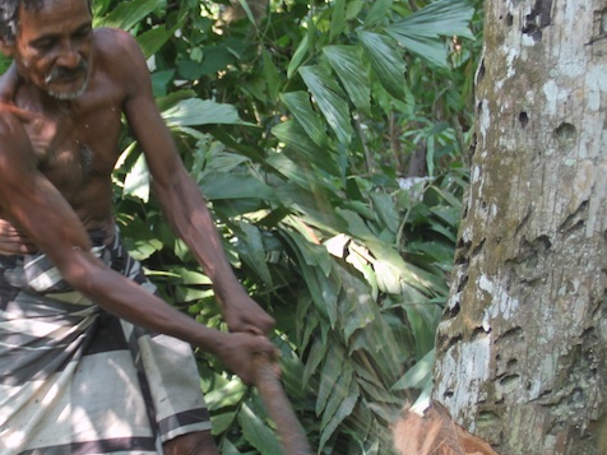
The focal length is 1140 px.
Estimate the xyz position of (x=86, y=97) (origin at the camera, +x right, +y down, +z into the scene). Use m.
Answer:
(-0.54, -0.32, 2.82)

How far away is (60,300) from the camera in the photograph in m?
2.83

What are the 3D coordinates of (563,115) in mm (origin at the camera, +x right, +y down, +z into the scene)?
(428, -186, 1953)

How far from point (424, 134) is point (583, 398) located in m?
3.23

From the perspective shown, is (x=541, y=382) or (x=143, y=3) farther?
(x=143, y=3)

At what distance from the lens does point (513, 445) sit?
2045mm

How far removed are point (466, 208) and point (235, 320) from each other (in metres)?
0.83

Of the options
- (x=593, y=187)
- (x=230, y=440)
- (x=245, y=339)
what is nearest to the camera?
(x=593, y=187)

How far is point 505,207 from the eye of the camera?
2.02 metres

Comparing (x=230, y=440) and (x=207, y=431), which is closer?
(x=207, y=431)

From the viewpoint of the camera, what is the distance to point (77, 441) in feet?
9.27

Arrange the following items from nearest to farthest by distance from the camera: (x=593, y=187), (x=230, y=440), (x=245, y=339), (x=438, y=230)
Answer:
1. (x=593, y=187)
2. (x=245, y=339)
3. (x=230, y=440)
4. (x=438, y=230)

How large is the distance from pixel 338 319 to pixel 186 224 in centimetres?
65

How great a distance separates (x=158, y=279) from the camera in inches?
143

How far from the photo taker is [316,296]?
3.44 m

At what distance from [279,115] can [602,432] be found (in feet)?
7.47

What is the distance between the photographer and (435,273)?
3954 mm

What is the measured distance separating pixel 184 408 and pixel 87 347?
30 cm

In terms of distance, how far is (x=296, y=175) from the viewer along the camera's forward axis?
146 inches

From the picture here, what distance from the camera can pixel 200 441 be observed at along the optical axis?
9.29 feet

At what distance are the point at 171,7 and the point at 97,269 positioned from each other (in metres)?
1.80

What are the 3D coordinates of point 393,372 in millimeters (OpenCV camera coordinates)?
(264, 431, 3412)

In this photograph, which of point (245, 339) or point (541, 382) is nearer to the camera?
point (541, 382)
